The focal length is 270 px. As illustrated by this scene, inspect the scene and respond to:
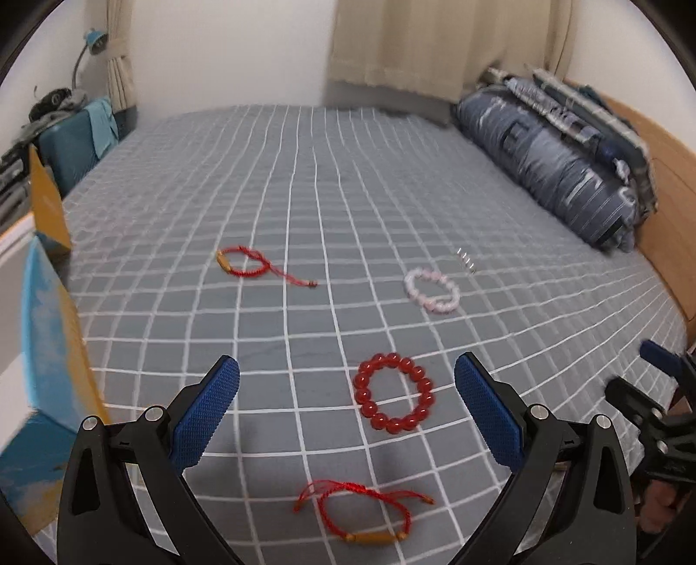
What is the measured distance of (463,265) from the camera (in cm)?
36.9

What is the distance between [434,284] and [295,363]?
0.654ft

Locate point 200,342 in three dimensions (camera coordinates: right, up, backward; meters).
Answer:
(-0.140, -0.054, -0.226)

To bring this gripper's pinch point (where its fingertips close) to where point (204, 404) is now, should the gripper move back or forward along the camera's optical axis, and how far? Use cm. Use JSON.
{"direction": "back", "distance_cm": 5.5}

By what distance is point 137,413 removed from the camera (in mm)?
161

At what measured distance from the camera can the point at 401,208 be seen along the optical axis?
48.1 cm

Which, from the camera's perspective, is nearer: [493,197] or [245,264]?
[245,264]

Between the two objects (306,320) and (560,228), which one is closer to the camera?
(306,320)

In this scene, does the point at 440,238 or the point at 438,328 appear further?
the point at 440,238

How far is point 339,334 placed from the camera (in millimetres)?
258

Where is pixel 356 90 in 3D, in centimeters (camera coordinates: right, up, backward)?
(4.5, 80.8, -88.8)

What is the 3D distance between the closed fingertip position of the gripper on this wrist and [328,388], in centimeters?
10.2

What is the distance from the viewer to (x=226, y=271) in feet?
0.97

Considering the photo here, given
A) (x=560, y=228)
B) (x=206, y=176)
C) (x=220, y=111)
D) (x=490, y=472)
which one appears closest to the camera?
(x=490, y=472)

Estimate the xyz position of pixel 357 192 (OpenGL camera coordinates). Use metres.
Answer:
(0.022, 0.186, -0.509)

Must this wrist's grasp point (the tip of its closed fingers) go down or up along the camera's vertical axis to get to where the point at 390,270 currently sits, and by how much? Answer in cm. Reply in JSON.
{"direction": "up", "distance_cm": 5.4}

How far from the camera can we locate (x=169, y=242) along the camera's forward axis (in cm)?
33.4

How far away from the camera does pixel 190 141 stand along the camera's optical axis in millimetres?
654

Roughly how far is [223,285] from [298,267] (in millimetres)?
93

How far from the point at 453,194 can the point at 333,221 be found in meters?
0.35

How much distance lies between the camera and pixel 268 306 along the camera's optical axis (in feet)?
0.89

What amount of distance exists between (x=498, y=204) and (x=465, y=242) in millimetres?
293

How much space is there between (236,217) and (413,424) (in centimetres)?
38.2

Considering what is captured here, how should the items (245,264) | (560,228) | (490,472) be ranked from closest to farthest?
1. (490,472)
2. (245,264)
3. (560,228)

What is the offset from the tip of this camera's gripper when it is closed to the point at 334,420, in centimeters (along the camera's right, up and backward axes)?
(-0.9, -7.4, -6.7)

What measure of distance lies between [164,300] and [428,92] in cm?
109.5

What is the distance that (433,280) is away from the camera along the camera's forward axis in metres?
0.33
